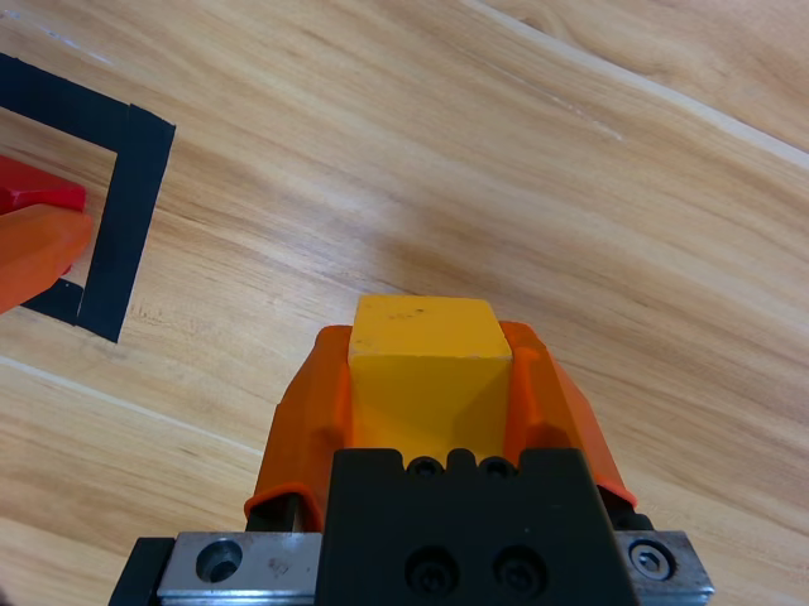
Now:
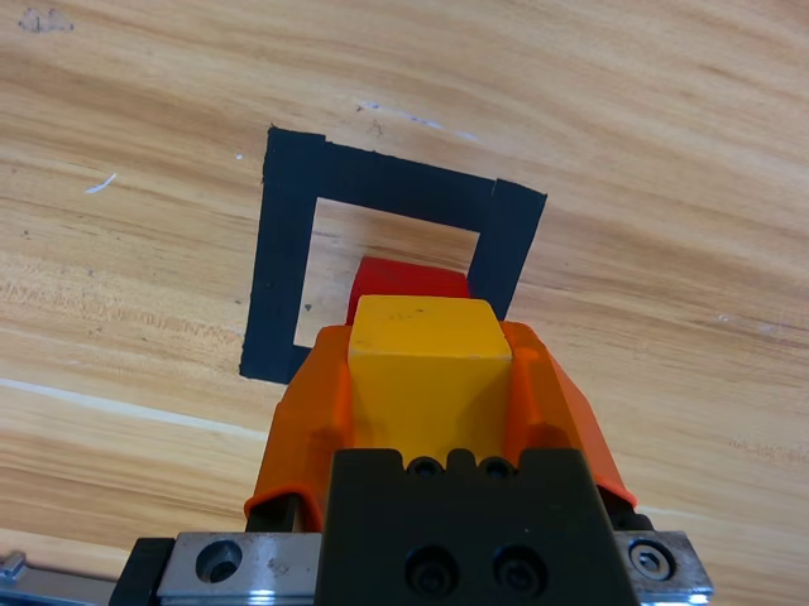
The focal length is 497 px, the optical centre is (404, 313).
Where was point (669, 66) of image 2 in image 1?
[274, 25]
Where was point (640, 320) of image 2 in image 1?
[270, 263]
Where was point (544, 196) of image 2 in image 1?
[173, 127]
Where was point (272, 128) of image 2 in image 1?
out of view
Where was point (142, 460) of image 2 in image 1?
out of view
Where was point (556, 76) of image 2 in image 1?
[177, 17]
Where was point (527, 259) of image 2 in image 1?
[162, 187]
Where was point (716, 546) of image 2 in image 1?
hidden
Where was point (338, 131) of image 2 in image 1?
out of view
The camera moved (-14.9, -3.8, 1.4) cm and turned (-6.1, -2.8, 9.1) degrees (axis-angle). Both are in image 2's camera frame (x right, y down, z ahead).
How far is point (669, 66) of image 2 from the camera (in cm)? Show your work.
Match in image 1: (274, 25)
Lens distortion: small
Corrected for the turn = (274, 25) rotated by (6.1, 2.8, -9.1) degrees = (241, -21)
Disparity in x = 241 − 669 = -428 px
Pixels from centre = 241 − 404 = -163 px
Depth = (focal length × move right − pixels from centre × move ahead) ÷ disparity = (497 × (-14.9) − (-163) × 1.4) ÷ (-428) = (-7405.3 − (-228.2)) ÷ (-428) = -7177.1 ÷ (-428) = 16.8 cm
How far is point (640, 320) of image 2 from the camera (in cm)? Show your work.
Match in image 1: (270, 263)
Lens distortion: small
Corrected for the turn = (270, 263) rotated by (6.1, 2.8, -9.1) degrees = (284, 230)
Disparity in x = 284 − 640 = -356 px
Pixels from centre = 284 − 404 = -120 px
Depth = (focal length × move right − pixels from centre × move ahead) ÷ disparity = (497 × (-14.9) − (-120) × 1.4) ÷ (-356) = (-7405.3 − (-168)) ÷ (-356) = -7237.3 ÷ (-356) = 20.3 cm
